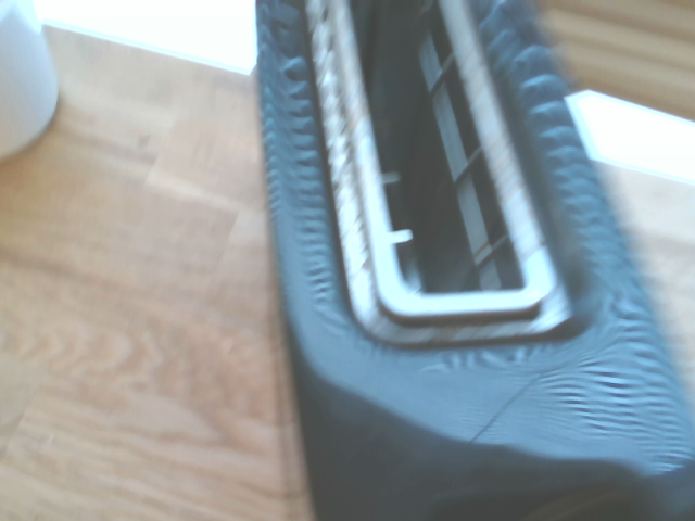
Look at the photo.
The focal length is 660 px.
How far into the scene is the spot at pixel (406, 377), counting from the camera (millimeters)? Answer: 132 millimeters
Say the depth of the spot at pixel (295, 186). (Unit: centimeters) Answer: 15.6 centimeters
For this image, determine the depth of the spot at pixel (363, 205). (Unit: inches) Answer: 6.2 inches
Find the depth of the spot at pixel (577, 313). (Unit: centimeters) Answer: 14.4 centimeters
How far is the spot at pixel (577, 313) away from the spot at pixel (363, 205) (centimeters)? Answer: 5.4 centimeters
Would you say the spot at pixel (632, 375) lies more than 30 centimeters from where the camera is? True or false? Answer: false
